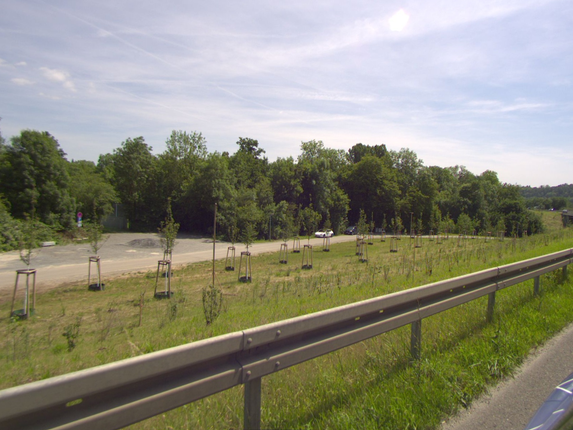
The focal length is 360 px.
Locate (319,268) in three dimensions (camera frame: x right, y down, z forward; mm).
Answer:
(2448, 3775, 26235)

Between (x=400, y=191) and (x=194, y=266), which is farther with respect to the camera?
(x=400, y=191)

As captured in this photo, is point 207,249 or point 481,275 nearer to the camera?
point 481,275

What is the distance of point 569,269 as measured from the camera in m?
7.42

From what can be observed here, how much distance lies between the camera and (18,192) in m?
41.6

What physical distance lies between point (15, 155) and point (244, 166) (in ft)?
112

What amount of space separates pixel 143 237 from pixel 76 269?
26.4m

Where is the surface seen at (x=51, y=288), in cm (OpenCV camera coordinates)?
(-1372, 414, 2064)

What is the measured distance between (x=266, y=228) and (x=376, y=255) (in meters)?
21.1

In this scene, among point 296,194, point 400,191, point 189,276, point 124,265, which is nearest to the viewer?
point 189,276

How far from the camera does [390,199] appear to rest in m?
79.2

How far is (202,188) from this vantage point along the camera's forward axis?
56.0 metres

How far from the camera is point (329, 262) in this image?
99.9ft

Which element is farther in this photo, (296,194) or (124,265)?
(296,194)

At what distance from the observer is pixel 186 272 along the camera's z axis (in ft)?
88.8

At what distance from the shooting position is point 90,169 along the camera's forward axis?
1983 inches

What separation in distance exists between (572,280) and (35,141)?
4980 cm

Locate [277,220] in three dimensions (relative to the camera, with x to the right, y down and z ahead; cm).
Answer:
(-153, 78, 5703)

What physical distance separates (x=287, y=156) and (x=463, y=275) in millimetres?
58983

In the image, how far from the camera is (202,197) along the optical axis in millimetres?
55512

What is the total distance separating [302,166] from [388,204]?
25048mm

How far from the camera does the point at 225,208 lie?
163 ft

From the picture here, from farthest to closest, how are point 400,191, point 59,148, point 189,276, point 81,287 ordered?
point 400,191 > point 59,148 > point 189,276 > point 81,287
